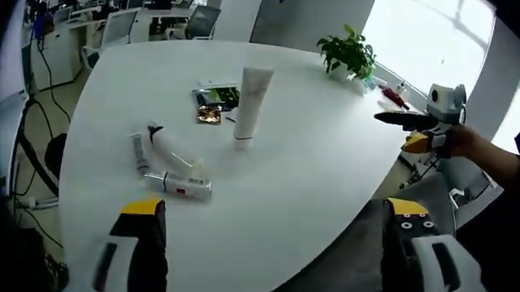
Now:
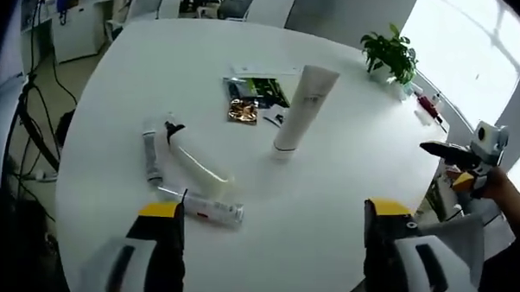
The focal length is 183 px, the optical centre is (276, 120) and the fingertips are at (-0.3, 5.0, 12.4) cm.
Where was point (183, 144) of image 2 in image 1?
[163, 141]
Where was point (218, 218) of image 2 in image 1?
[193, 193]
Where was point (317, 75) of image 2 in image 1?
[255, 73]
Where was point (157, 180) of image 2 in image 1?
[145, 169]
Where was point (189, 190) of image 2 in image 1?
[169, 172]
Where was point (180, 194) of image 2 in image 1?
[162, 178]
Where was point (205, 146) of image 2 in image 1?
[180, 142]
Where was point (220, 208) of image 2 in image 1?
[193, 183]
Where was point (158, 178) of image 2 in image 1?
[145, 166]
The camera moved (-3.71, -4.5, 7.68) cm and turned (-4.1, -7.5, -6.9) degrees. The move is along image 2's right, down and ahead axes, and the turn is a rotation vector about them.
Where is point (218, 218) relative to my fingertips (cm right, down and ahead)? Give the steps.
Same point in image 1: (193, 193)
Lens distortion: too large to triangulate
Estimated depth ~ 20.5 cm
Right of the camera ~ -7.5 cm
Down from the camera ~ 12.8 cm
Offset = (right, down, depth) - fingertips = (-7.5, 12.8, 20.5) - (-0.3, 5.0, 12.4) = (-7.2, 7.8, 8.1) cm
Between the fingers? no
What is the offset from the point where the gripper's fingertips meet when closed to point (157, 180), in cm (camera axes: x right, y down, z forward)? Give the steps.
Same point in image 1: (145, 169)
Lens distortion: too large to triangulate
Estimated depth ~ 20.6 cm
Right of the camera ~ -16.7 cm
Down from the camera ~ 8.5 cm
Offset = (right, down, depth) - fingertips = (-16.7, 8.5, 20.6) - (-0.3, 5.0, 12.4) = (-16.4, 3.5, 8.2) cm
Between the fingers? no
